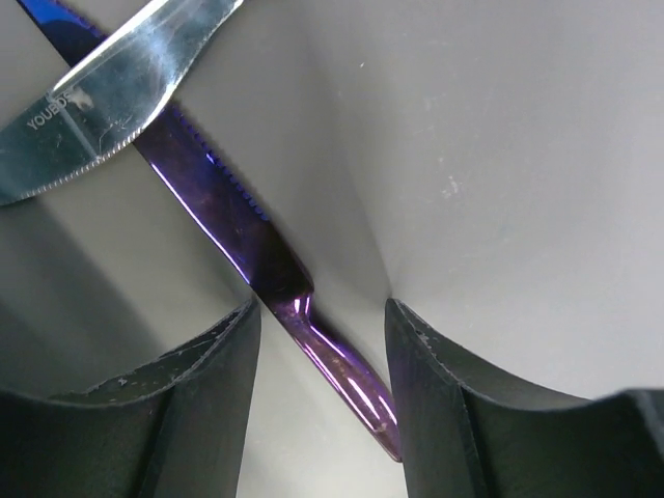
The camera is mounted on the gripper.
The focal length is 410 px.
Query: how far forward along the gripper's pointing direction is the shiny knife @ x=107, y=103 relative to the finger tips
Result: 1.0 inches.
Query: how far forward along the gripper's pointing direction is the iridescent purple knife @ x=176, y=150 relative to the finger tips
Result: 0.8 inches.
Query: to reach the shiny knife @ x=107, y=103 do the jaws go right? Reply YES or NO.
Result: NO.
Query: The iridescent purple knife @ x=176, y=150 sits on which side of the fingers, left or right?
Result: Left.
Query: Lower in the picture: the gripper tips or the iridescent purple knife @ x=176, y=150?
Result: The gripper tips.
